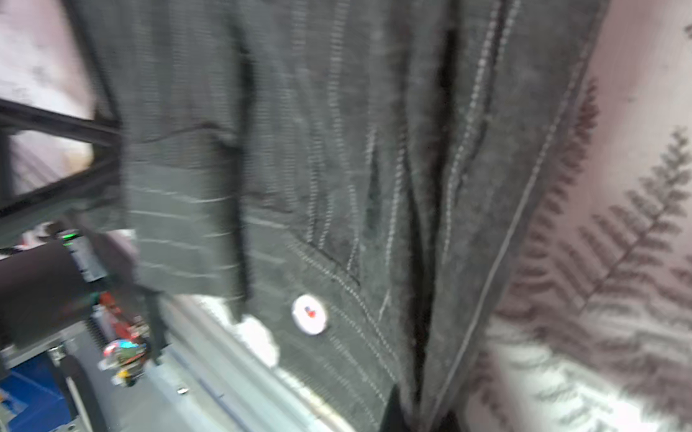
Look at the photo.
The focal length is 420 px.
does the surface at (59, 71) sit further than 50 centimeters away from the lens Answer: no
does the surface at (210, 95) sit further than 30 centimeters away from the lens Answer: no
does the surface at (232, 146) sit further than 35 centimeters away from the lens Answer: no
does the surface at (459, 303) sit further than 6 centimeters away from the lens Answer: yes
